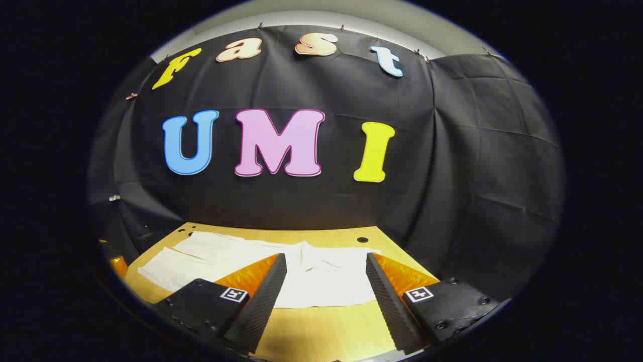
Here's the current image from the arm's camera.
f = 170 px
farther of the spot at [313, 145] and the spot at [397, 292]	the spot at [313, 145]
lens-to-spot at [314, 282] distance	38.1 cm
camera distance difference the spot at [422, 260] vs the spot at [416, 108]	11.9 cm
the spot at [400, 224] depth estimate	84.9 cm
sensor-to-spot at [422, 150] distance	74.4 cm
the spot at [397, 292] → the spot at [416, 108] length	92.4 cm
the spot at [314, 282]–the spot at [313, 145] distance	54.1 cm
